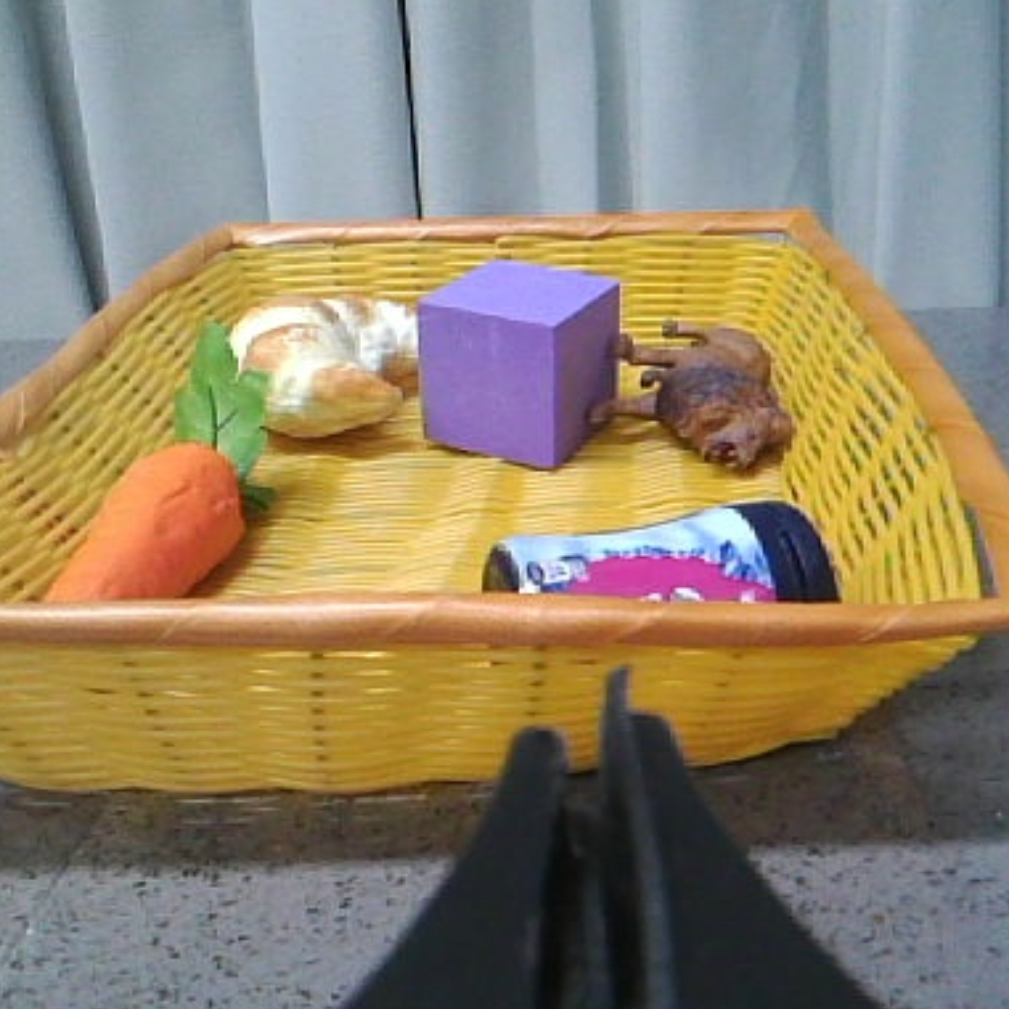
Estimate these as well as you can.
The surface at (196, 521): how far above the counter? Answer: Relative to the counter, the height of the surface at (196, 521) is 3.3cm.
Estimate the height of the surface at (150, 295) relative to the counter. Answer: The surface at (150, 295) is 7.2cm above the counter.
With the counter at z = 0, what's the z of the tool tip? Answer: The tool tip's height over the counter is 10.7cm.
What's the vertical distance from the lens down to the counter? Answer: The camera is 17.5cm above the counter.
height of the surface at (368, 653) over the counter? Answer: Measured up from the counter, the surface at (368, 653) is at 5.6cm.
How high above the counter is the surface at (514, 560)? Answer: Measured up from the counter, the surface at (514, 560) is at 5.6cm.
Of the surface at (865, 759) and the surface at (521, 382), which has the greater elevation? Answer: The one that's higher is the surface at (521, 382).
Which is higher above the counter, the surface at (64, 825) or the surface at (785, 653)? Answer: Of the surface at (64, 825) and the surface at (785, 653), the surface at (785, 653) is higher.
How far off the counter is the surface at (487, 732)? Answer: The surface at (487, 732) is 2.9cm above the counter.
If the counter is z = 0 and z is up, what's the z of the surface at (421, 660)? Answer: Relative to the counter, the height of the surface at (421, 660) is 5.4cm.
